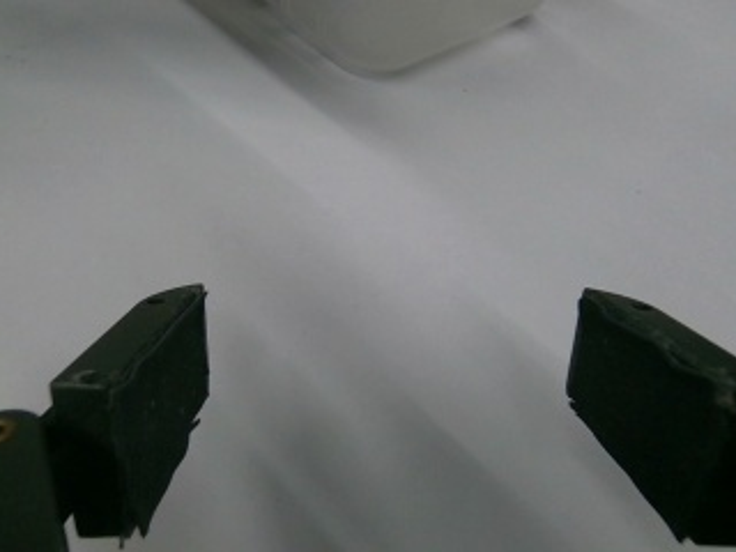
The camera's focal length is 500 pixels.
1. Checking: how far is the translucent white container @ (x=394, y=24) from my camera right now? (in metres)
0.203 m
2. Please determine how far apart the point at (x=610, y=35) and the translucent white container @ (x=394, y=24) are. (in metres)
0.139 m
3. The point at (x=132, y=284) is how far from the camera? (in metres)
0.138 m
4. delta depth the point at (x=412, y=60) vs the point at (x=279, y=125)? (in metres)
0.032 m
